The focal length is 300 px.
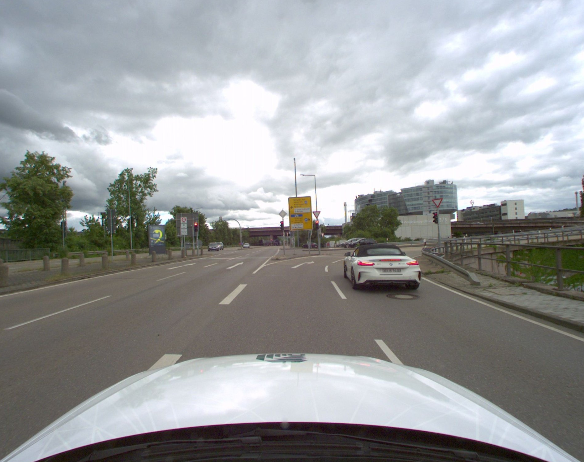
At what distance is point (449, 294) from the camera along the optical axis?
26.5ft

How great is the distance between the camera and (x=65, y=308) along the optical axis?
6603 millimetres

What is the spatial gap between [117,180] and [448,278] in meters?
46.9

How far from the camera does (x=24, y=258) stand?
2544 cm

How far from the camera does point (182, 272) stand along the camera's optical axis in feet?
45.3

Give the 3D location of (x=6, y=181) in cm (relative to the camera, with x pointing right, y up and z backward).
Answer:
(-2596, 439, -2606)

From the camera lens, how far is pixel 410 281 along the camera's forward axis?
795 cm

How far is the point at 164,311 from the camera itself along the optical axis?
6.25 m

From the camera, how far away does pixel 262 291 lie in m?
8.60

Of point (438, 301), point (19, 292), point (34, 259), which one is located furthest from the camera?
point (34, 259)

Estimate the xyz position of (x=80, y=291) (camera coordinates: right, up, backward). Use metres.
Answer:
(-6.50, -1.84, -8.84)

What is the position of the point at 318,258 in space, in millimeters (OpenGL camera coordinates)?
(1984, -2122, -23102)

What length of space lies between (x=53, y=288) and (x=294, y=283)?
8.04 m

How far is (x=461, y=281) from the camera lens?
31.2 feet

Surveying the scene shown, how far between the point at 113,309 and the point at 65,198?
31073 millimetres

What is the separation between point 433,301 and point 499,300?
1386 millimetres

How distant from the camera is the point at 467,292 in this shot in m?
8.22

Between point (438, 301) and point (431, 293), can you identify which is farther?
point (431, 293)

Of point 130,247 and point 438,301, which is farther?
point 130,247

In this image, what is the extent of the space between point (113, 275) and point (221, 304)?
9.04 meters

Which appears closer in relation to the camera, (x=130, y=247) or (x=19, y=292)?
(x=19, y=292)

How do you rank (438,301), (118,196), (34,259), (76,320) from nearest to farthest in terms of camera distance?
(76,320)
(438,301)
(34,259)
(118,196)

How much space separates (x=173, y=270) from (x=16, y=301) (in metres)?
7.53
